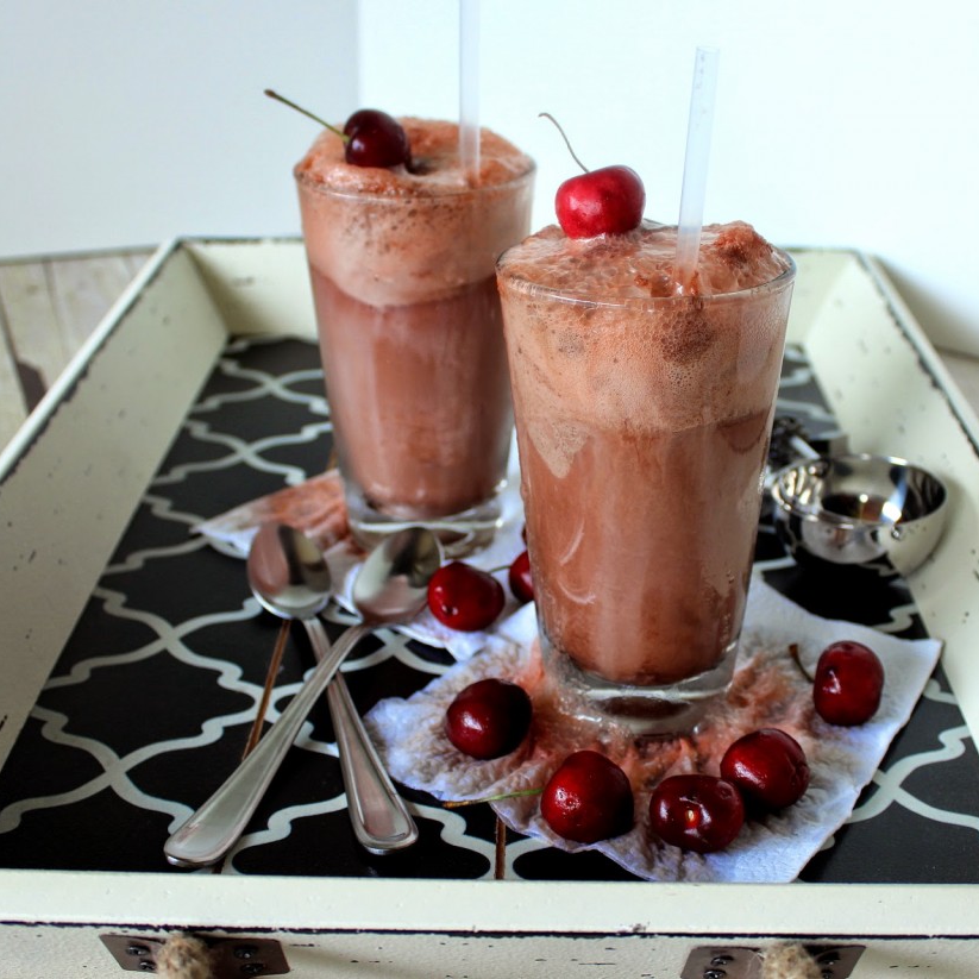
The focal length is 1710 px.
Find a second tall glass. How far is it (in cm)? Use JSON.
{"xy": [415, 327], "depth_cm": 61.3}
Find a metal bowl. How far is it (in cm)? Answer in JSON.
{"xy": [859, 510], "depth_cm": 66.7}
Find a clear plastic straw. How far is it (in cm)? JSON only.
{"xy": [696, 164], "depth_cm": 47.9}
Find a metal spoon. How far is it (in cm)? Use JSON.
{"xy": [252, 778], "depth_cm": 52.6}
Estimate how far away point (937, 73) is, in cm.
85.0
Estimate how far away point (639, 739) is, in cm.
55.6
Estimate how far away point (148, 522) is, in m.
0.664
